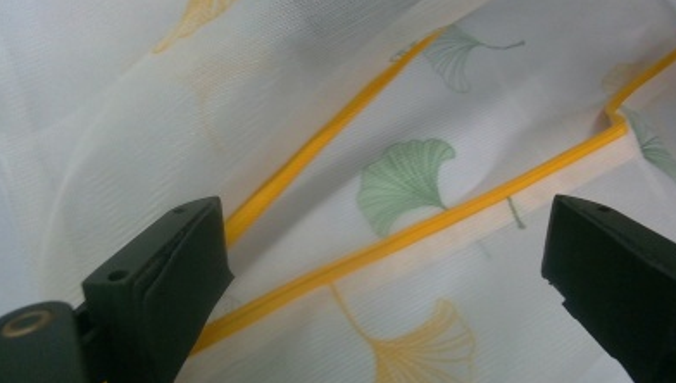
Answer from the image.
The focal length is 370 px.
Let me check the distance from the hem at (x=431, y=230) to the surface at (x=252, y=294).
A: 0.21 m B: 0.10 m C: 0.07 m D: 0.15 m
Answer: C
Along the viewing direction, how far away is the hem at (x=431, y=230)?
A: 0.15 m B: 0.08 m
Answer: A
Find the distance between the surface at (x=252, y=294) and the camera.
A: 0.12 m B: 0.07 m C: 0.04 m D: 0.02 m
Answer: A
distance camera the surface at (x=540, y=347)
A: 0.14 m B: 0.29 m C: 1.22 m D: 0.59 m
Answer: A
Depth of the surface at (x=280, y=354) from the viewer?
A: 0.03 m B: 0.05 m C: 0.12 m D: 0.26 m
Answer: C
